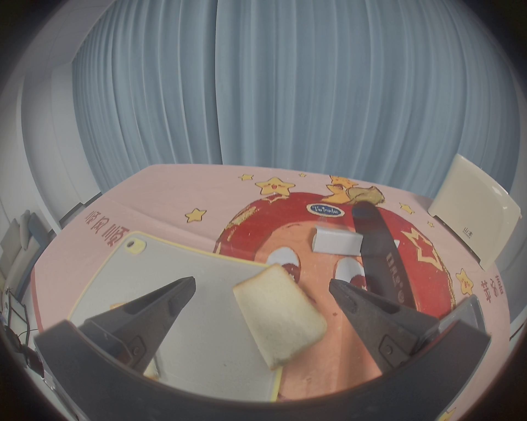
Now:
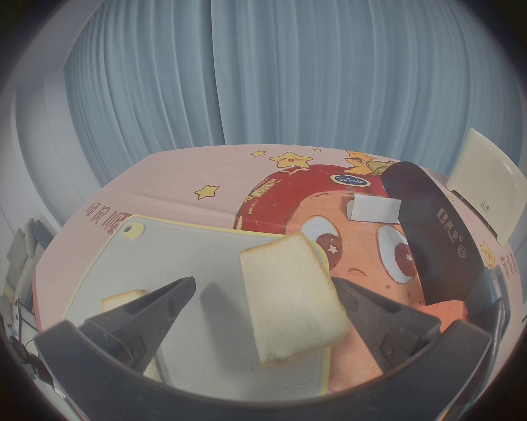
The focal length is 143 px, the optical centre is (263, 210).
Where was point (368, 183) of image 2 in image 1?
[342, 213]
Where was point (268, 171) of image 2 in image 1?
[251, 198]
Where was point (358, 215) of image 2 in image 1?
[320, 248]
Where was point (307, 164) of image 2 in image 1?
[288, 192]
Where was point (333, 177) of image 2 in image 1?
[309, 206]
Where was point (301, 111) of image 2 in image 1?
[295, 130]
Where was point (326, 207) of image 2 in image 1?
[295, 238]
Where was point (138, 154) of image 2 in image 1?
[138, 162]
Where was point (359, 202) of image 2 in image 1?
[321, 237]
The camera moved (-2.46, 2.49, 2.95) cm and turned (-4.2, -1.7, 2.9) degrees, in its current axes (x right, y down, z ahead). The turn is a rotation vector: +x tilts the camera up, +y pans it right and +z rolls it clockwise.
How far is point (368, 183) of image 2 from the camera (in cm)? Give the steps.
Same point in image 1: (342, 213)
Lens distortion: too large to triangulate
Depth ≈ 19.3 cm
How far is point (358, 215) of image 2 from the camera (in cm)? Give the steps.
Same point in image 1: (320, 248)
Lens distortion: too large to triangulate
Depth ≈ 13.6 cm
